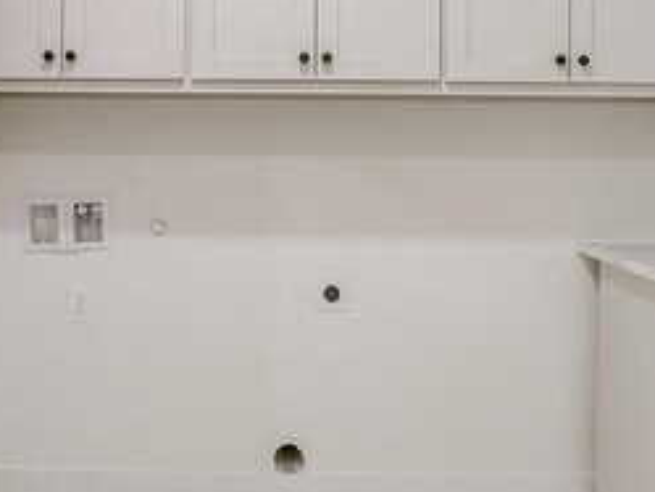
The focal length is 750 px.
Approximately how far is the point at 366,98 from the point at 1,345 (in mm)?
1487

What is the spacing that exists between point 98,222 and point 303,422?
0.97 m

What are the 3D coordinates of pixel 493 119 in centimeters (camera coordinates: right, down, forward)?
(55, -43, 249)

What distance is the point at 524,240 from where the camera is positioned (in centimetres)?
254

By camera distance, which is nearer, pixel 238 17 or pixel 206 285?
pixel 238 17

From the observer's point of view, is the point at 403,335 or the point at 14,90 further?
the point at 403,335

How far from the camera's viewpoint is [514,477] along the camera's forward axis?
8.55ft

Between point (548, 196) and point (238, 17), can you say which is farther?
point (548, 196)

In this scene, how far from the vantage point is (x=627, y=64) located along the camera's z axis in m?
2.17

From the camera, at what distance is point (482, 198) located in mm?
2524

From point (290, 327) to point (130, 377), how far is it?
0.57 metres

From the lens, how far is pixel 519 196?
2525mm

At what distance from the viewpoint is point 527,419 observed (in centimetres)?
261

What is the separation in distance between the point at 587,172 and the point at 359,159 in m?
0.77

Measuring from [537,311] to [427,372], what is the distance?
424 mm

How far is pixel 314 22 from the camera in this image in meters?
2.14

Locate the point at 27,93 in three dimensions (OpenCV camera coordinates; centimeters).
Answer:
(-92, -47, 225)

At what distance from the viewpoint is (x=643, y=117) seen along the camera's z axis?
250 cm

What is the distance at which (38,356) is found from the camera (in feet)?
8.47

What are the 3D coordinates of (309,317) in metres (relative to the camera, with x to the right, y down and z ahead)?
(-0.06, 0.23, 2.58)

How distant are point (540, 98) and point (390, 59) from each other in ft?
1.76
